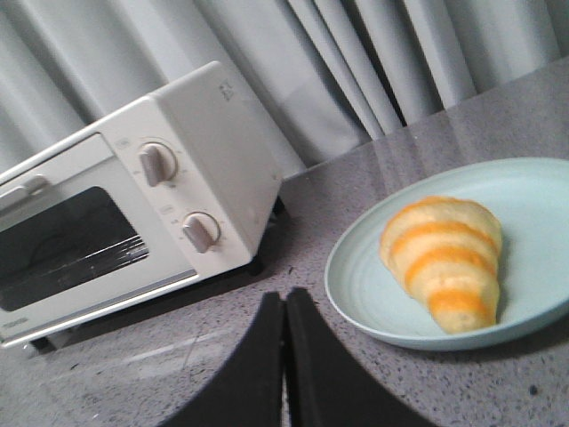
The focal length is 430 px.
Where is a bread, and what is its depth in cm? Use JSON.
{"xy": [441, 242], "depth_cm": 27.6}
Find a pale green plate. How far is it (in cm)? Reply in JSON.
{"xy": [524, 190], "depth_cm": 34.1}
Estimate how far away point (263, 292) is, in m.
0.419
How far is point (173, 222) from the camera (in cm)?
41.5
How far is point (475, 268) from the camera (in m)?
0.257
